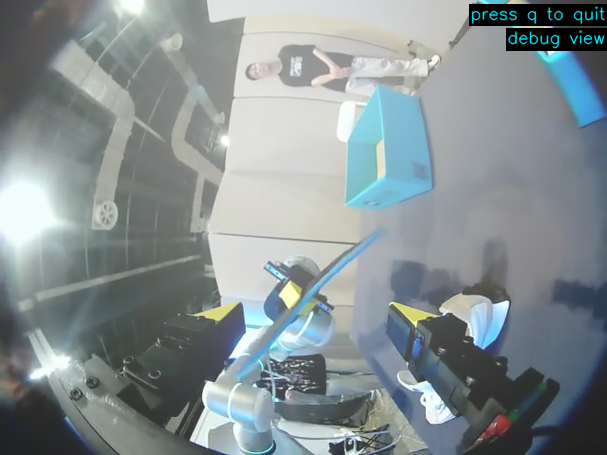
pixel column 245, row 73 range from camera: 1.37 m.
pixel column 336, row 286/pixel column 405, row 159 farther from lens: Pixel column 336, row 286.
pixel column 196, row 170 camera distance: 4.57 m.
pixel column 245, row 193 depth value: 1.79 m.
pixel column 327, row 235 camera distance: 1.77 m.
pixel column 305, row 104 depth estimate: 1.70 m.
